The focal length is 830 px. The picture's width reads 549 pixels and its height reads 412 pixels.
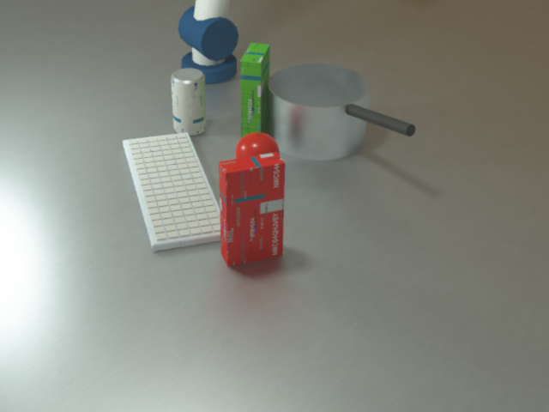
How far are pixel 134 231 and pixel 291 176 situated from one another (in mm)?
323

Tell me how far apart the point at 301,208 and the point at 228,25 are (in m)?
0.56

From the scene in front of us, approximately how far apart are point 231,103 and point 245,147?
31.1cm

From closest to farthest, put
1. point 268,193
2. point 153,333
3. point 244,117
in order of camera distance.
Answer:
1. point 153,333
2. point 268,193
3. point 244,117

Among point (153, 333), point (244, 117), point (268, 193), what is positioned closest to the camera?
point (153, 333)

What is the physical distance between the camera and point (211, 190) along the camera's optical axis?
148.5 cm

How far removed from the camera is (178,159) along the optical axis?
1.57 metres

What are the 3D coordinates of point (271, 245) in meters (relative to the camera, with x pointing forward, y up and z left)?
(1.333, -0.062, 0.005)

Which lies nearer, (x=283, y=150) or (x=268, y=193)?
(x=268, y=193)

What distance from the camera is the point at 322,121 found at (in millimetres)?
1557

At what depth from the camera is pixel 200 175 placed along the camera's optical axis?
1.52 metres

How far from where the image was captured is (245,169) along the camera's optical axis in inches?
48.79

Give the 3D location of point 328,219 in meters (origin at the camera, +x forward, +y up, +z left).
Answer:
(1.442, -0.023, -0.093)

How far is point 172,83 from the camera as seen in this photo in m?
1.63

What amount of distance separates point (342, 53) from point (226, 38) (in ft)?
1.09

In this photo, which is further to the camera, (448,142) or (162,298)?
(448,142)

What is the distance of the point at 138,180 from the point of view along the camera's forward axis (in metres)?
1.51

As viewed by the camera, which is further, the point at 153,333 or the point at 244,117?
the point at 244,117

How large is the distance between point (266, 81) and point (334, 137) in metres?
0.18

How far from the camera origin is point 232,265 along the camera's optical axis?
1328 mm

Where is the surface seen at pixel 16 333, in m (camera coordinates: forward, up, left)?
(1.192, -0.182, 0.368)

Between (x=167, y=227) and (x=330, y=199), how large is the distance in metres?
0.30

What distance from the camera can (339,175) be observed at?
1562 millimetres
